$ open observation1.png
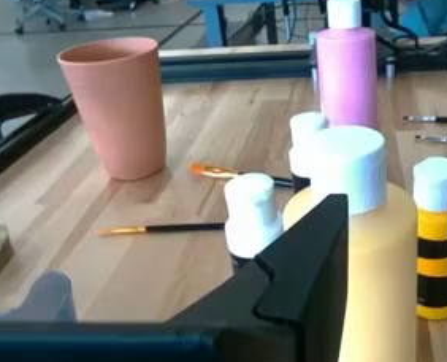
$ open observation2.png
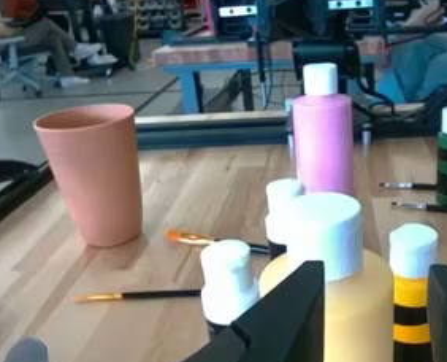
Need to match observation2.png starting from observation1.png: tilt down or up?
up

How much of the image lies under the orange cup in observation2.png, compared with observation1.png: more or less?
less

